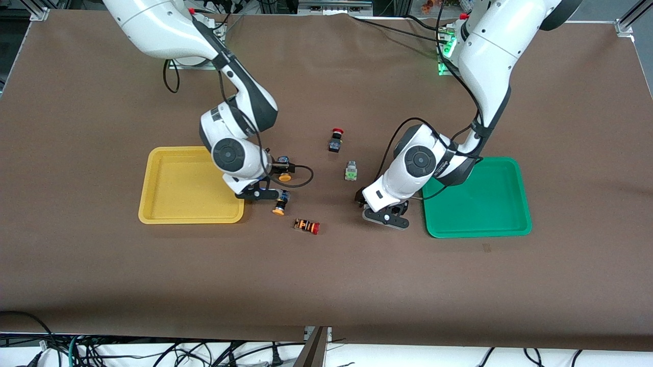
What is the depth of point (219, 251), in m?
1.037
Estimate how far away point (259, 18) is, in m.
1.325
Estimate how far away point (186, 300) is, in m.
0.991
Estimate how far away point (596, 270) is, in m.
1.021
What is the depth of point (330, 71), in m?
1.241
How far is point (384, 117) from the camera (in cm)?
118.8
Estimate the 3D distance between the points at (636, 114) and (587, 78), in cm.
20.7
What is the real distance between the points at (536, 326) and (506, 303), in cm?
9.7
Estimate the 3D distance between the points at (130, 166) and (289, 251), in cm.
61.7
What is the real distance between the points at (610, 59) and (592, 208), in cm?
62.8
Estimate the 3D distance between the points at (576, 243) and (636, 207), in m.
0.258
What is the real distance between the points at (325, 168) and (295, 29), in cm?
59.1
